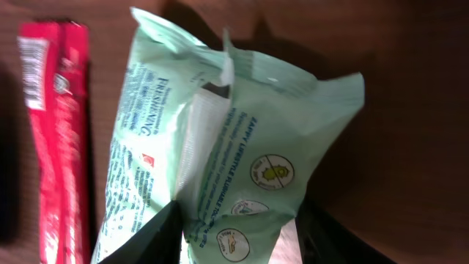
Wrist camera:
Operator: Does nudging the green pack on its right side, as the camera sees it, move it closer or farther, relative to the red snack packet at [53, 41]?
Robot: closer
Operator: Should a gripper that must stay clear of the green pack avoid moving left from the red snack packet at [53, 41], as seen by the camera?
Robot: no
